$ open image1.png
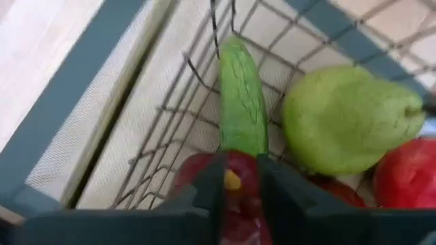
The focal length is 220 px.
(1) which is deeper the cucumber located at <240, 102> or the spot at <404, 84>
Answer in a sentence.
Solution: Checking the cucumber located at <240, 102> against the spot at <404, 84>, the farther from the camera turns out to be the spot at <404, 84>.
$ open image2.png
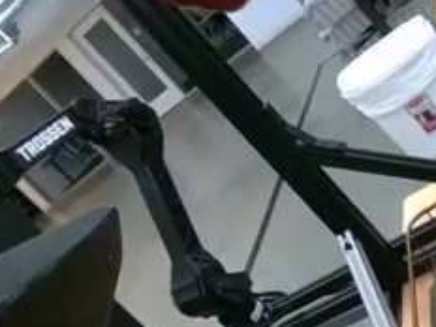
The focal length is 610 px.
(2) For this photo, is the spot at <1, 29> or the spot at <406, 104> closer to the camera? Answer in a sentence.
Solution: For the spot at <1, 29> versus the spot at <406, 104>, closer to the camera is the spot at <406, 104>.
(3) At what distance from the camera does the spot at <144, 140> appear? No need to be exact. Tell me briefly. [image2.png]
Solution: The spot at <144, 140> is at a depth of 81 cm.
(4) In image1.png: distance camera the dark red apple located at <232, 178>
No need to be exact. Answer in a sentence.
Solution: The distance from the camera to the dark red apple located at <232, 178> comes out to 12 cm.
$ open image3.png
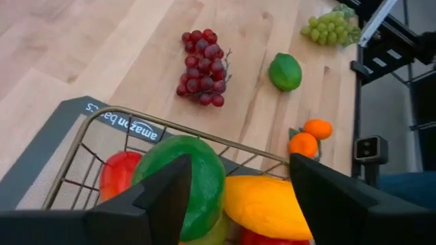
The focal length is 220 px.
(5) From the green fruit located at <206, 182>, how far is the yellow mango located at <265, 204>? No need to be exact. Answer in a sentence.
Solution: The segment joining the green fruit located at <206, 182> and the yellow mango located at <265, 204> has a length of 9 cm.
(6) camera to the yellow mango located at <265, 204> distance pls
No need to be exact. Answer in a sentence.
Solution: In camera coordinates, the yellow mango located at <265, 204> has a depth of 20 cm.
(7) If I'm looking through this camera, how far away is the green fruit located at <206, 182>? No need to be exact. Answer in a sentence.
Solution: The estimated depth of the green fruit located at <206, 182> from the camera is 13 cm.
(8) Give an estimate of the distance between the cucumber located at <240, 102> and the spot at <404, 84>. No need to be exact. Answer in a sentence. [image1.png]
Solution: The vector from the cucumber located at <240, 102> to the spot at <404, 84> has a length of 17 cm.
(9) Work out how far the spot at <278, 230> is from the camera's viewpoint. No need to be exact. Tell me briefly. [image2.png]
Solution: The spot at <278, 230> is at a depth of 331 cm.
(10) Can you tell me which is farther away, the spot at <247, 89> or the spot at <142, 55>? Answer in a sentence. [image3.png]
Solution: Of the pair the spot at <247, 89> and the spot at <142, 55>, the one farther out is the spot at <247, 89>.
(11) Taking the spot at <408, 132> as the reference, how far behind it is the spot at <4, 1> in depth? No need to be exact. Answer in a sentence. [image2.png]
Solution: The depth of the spot at <4, 1> minus the depth of the spot at <408, 132> comes out to 233 cm.
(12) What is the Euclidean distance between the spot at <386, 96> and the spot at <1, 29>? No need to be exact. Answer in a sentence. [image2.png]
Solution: The straight-line distance between the spot at <386, 96> and the spot at <1, 29> is 349 cm.
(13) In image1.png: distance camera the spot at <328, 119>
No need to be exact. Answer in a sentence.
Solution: Along the camera's viewing axis, the spot at <328, 119> is 13 cm out.
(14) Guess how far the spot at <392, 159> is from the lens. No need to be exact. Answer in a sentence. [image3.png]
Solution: The image puts the spot at <392, 159> at a depth of 170 cm.
